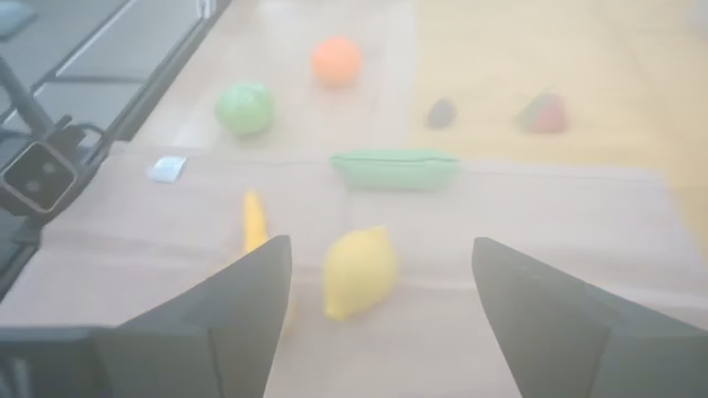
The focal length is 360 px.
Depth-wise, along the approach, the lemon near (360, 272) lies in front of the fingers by 3.1 in.
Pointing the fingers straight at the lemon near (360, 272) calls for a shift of 0.2 in to the left and 2.1 in down.
